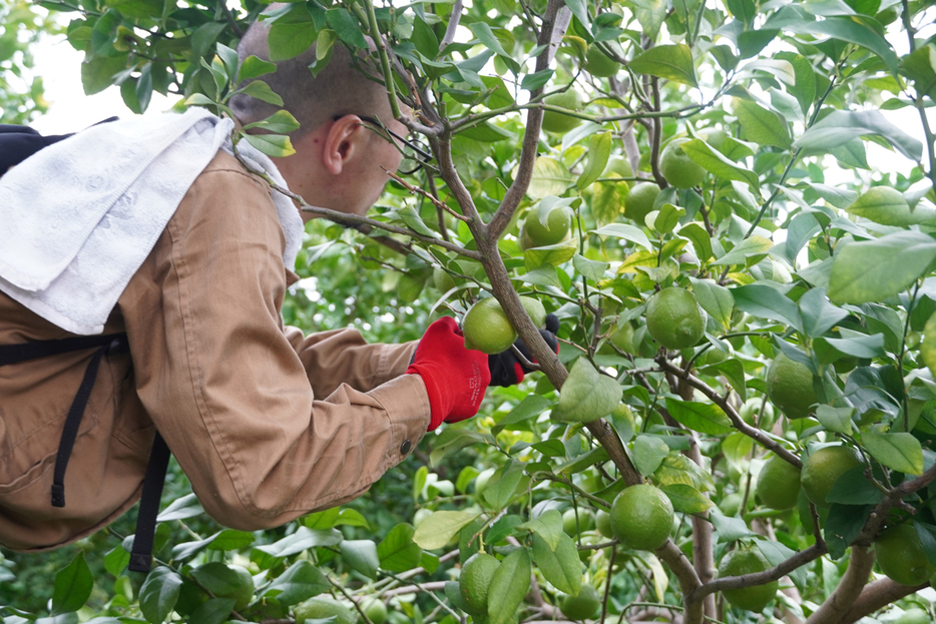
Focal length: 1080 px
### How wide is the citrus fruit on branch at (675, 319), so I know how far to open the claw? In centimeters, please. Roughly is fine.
approx. 6 cm

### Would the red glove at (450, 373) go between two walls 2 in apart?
no

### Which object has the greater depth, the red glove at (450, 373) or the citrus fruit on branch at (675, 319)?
the red glove

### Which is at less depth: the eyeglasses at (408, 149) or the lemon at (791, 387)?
the lemon

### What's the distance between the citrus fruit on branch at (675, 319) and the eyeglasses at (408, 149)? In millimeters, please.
approx. 507 mm

